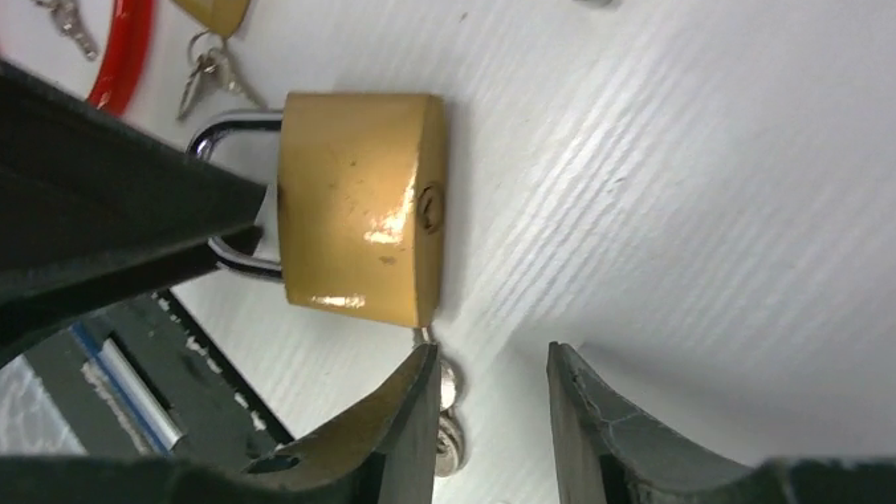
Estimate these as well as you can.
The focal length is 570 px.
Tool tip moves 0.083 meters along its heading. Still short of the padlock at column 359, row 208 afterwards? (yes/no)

no

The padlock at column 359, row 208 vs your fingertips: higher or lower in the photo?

In the photo, the padlock at column 359, row 208 appears higher than the fingertips.

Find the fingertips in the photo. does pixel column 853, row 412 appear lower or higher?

In the photo, pixel column 853, row 412 appears lower than the fingertips.

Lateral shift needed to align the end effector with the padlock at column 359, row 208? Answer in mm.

From here, 39 millimeters left.

